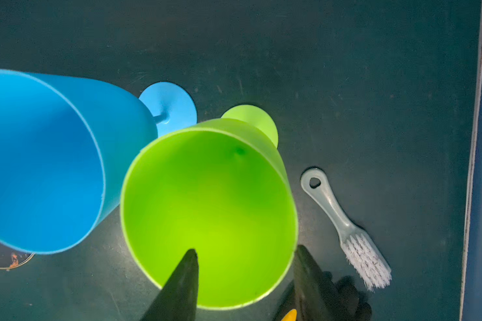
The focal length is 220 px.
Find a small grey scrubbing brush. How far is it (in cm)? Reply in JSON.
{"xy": [364, 256], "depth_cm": 26.2}
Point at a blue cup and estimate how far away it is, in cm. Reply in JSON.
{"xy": [43, 138], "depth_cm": 14.2}
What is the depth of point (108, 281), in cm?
32.7
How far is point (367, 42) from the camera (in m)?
0.230
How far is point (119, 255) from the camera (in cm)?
31.5
